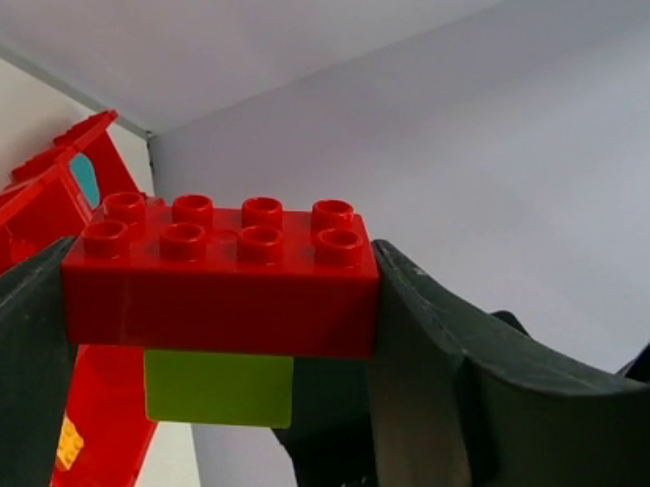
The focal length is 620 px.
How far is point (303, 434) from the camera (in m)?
0.217
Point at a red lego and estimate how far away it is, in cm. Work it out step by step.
Pixel: (190, 276)
Edges: (63, 267), (377, 281)
Size in the image = √((377 − 63)² + (281 − 267)²) = 314 px
Real size ≈ 6.1 cm
Distance = focal length × real size / size in the image = 620 × 6.1 / 314 = 12.0 cm
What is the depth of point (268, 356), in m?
0.126
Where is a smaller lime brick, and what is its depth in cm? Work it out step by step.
Pixel: (193, 386)
Edges: (145, 385), (290, 392)
Size in the image = √((290 − 145)² + (392 − 385)²) = 145 px
Real size ≈ 3.1 cm
Distance = focal length × real size / size in the image = 620 × 3.1 / 145 = 13.3 cm
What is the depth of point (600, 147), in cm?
69.6
